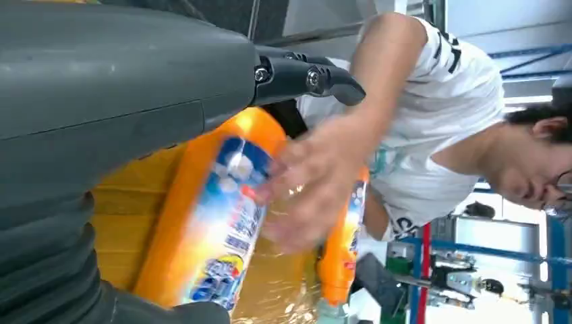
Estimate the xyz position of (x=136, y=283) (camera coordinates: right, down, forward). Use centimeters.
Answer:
(-12.1, 9.4, 22.6)

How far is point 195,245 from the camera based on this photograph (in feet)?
0.70

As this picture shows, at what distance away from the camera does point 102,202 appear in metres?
0.20

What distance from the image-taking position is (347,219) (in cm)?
51.3

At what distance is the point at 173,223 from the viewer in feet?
0.73

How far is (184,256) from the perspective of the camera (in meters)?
0.21

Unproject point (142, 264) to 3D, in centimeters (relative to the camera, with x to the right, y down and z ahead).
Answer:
(-11.9, 8.1, 23.0)

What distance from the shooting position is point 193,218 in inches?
8.62

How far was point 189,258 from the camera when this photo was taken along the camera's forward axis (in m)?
0.21

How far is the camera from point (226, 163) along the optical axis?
228 mm

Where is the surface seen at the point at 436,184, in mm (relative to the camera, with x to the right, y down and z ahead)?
(333, 48, 656)

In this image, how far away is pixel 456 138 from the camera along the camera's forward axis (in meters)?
0.58
